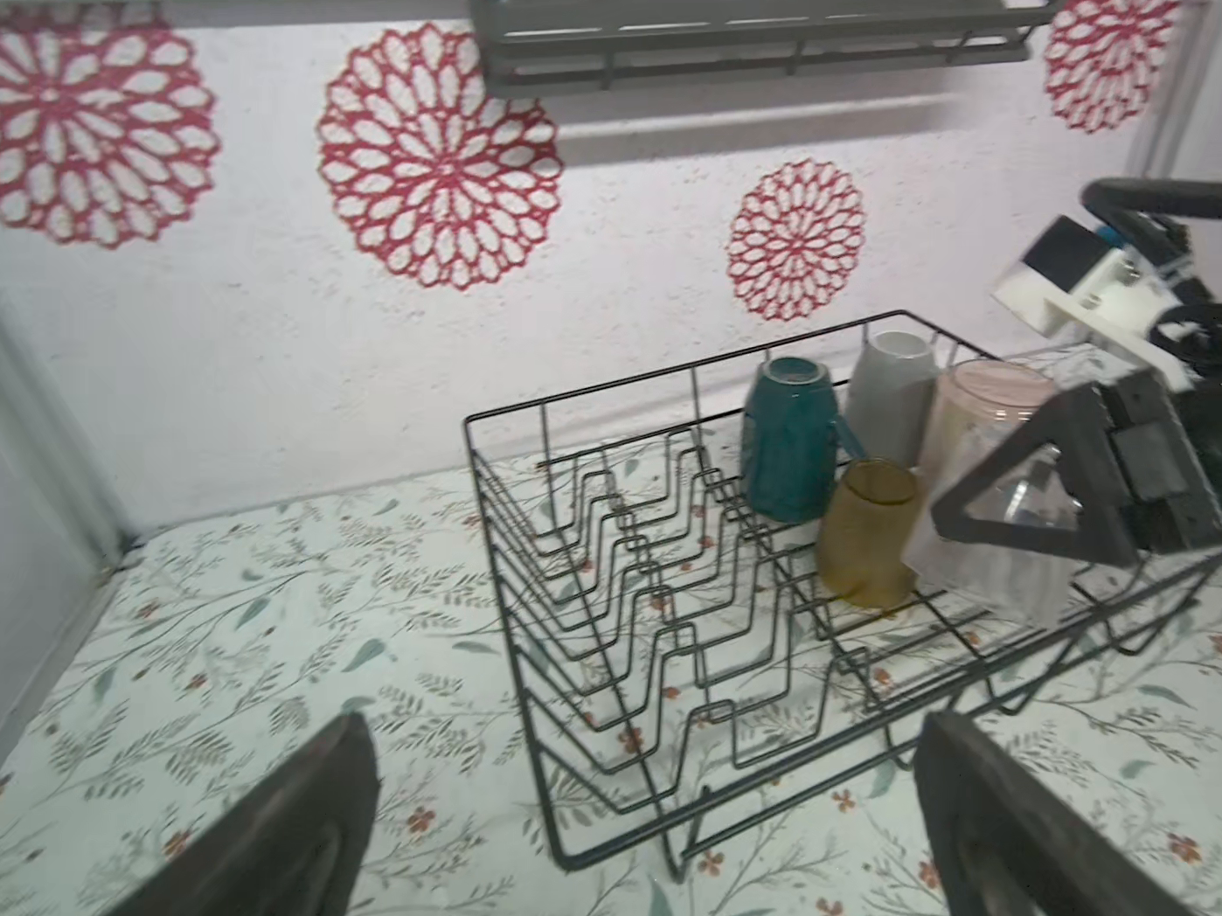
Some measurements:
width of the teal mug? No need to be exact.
0.09 metres wide.

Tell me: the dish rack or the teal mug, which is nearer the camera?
The closer one is the dish rack.

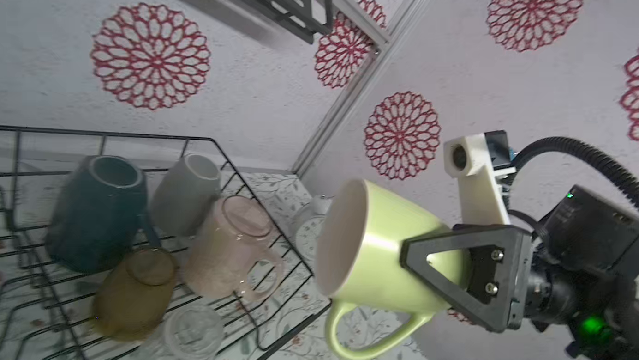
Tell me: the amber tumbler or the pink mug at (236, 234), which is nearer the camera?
The closer one is the amber tumbler.

